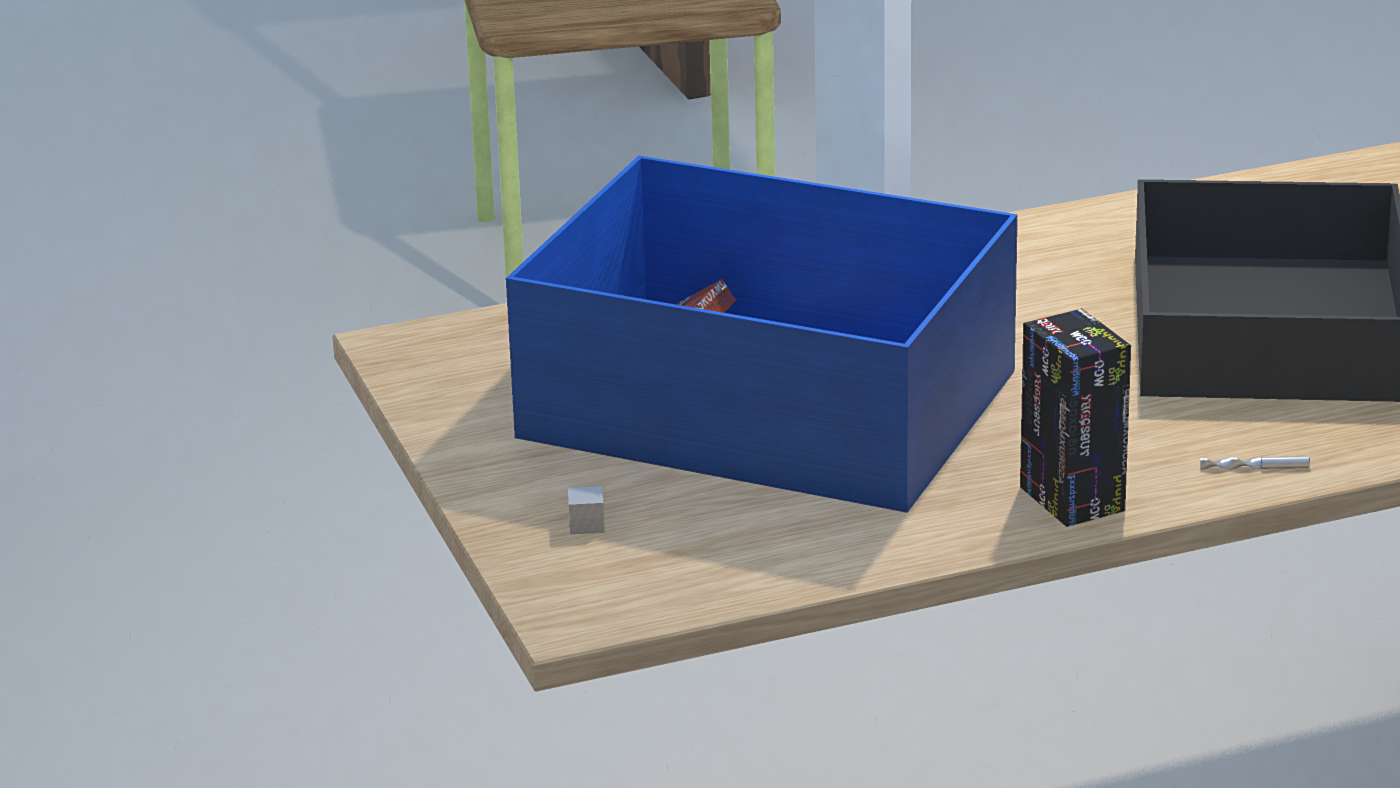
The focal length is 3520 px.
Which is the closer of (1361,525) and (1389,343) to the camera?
(1389,343)

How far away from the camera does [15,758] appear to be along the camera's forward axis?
4232mm

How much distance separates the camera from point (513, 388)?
3333 mm

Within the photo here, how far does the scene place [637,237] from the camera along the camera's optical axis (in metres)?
3.54

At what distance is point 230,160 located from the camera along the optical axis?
579.1 cm

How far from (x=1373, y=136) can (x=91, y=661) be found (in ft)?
7.94

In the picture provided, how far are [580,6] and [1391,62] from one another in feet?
5.40

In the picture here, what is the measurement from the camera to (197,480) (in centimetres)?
483.2

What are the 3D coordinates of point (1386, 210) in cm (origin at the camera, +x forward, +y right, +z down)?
(362.1, 70.7, -18.9)

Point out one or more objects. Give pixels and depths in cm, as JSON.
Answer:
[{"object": "box", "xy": [1074, 416], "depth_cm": 313.2}, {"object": "cube", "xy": [586, 510], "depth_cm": 318.3}]

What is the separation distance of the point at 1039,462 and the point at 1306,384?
1.097 feet

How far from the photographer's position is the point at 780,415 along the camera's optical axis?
322.3 cm

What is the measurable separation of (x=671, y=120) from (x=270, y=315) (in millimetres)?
921

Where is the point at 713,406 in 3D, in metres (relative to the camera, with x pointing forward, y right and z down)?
(3.249, 0.012, 0.012)

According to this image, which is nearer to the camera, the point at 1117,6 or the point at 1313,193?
the point at 1313,193

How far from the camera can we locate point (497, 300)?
5.30m

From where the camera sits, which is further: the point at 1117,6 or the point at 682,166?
the point at 1117,6

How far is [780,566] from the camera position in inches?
123.40
